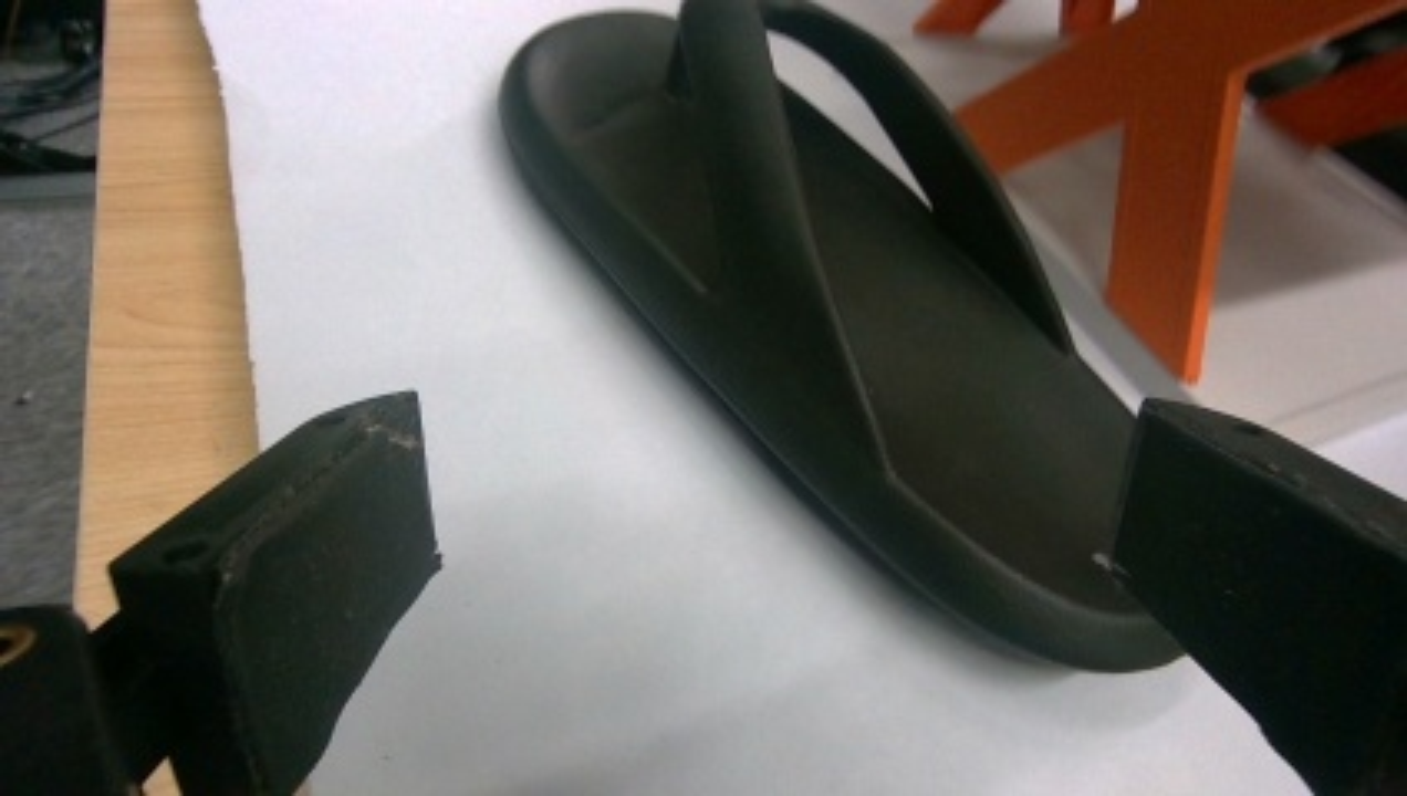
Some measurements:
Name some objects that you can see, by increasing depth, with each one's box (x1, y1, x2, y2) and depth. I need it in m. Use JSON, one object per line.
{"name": "white paper sheet", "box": [202, 0, 1304, 796], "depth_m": 0.161}
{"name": "black flip-flop sandal", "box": [501, 0, 1178, 670], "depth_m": 0.196}
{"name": "orange plastic rack", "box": [919, 0, 1407, 381], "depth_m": 0.211}

